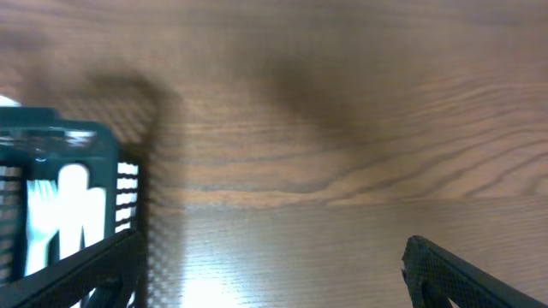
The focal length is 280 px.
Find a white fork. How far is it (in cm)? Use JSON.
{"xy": [43, 213], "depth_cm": 25.6}
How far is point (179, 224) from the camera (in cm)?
26.9
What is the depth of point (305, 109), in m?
0.290
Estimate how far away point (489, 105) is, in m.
0.301
